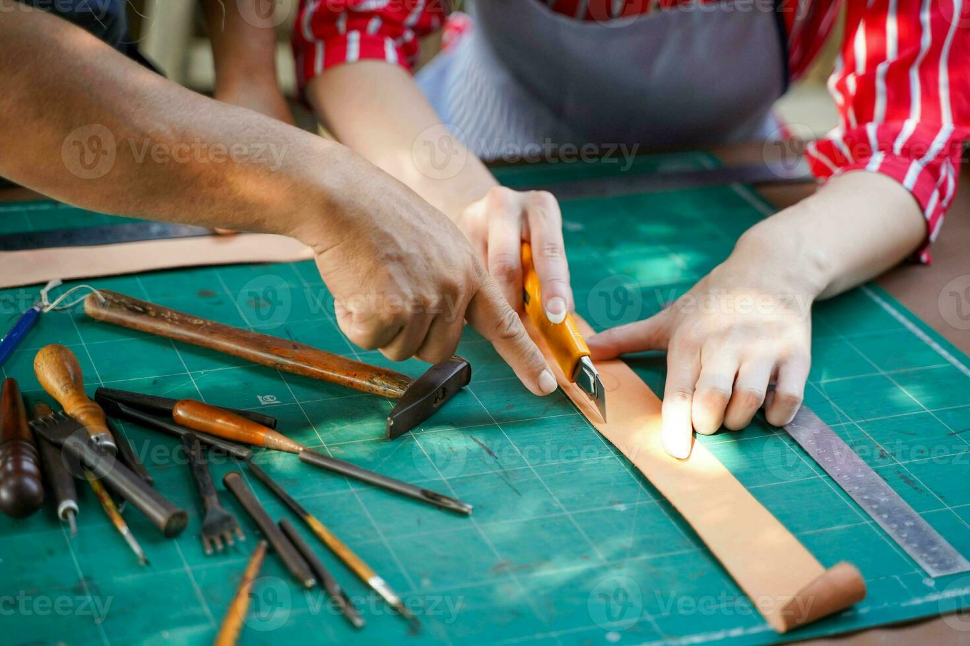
What distance separates the tan leather piece @ <716, 505> from the orange utility knife @ <561, 337>?
A) 14.5 in
B) 30.7 in
C) 3.3 in
D) 6.9 in

D

Who's farther from the camera here, the metal ruler @ <676, 180> or the tan leather piece @ <716, 505>?
A) the metal ruler
B) the tan leather piece

A

Please tell me the depth of the orange utility knife as seen from the camera.
A) 18.6 in
B) 181.8 in
C) 85.1 in
D) 39.8 in

D

